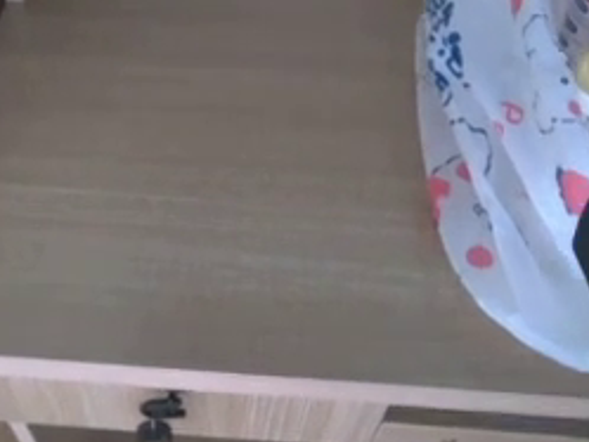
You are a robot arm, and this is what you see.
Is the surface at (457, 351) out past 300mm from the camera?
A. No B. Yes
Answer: B
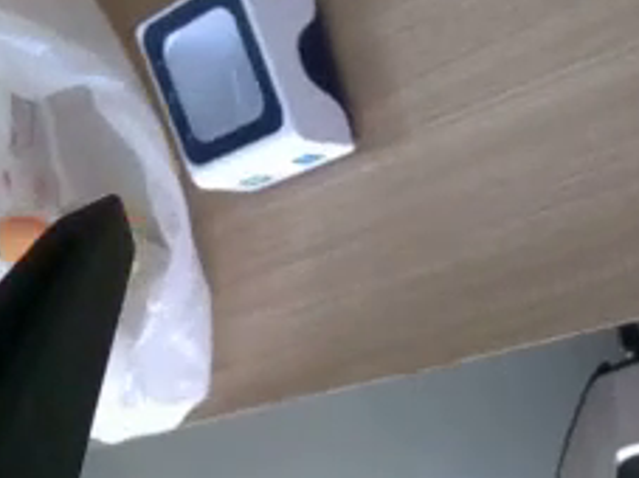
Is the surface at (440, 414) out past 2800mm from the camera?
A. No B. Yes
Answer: A
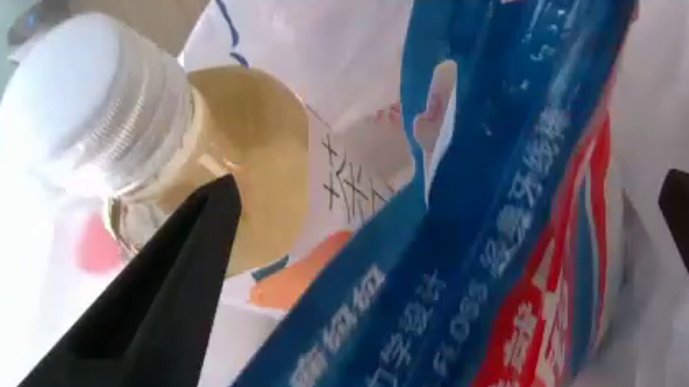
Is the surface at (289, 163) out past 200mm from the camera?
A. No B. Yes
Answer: A
